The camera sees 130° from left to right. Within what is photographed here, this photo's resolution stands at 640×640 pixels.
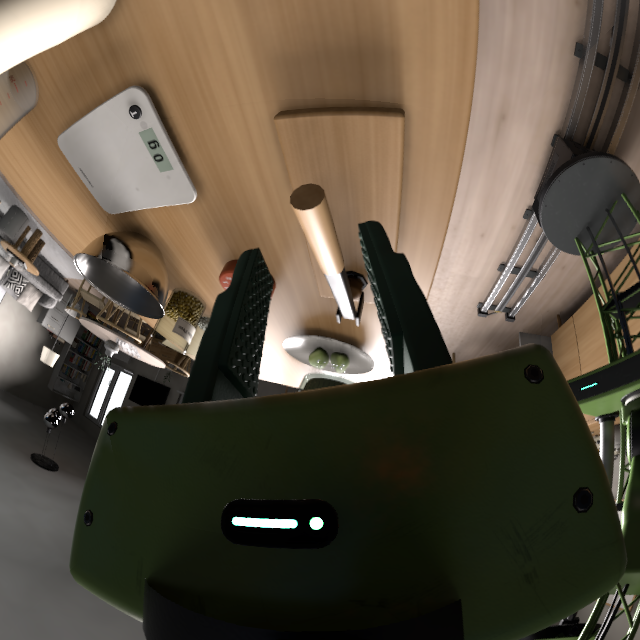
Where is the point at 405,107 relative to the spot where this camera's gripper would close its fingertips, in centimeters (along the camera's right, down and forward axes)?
(7.2, -13.2, 3.4)

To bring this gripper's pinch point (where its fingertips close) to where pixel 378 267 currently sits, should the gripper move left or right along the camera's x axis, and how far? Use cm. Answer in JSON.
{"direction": "right", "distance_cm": 2.4}

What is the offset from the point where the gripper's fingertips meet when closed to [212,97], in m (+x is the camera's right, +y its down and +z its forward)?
(-0.098, -0.170, 0.053)

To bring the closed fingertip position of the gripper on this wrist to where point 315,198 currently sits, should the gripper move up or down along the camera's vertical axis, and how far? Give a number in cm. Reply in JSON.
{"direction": "up", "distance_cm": 3.3}

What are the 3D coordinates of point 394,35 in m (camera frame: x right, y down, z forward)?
(0.053, -0.203, 0.122)

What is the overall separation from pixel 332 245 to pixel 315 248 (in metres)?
0.013

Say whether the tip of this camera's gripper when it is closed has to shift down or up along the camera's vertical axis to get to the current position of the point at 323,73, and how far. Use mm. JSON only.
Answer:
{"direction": "up", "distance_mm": 157}

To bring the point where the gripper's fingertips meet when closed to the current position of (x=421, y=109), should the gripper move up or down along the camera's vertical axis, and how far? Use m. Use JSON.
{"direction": "up", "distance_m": 0.130}

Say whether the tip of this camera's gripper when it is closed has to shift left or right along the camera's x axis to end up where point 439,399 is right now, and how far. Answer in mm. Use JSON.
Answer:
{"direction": "right", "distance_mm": 24}

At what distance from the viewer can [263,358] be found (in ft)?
2.874

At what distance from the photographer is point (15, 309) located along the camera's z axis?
3.092 metres

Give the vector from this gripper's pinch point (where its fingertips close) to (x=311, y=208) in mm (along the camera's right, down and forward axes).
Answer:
(-1, -26, 14)

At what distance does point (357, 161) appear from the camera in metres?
0.218

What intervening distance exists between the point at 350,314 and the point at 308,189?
22.6 cm

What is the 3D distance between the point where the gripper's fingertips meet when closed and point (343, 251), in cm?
19.6

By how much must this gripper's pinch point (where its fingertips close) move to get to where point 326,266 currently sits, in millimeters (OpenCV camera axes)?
(9, -5, 87)

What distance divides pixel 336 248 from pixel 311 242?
2.3 cm

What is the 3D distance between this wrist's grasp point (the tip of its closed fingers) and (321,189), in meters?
0.044

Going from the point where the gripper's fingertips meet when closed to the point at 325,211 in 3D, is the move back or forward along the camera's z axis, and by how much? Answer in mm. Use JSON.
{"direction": "forward", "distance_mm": 24}

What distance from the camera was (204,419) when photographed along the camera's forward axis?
0.169 feet
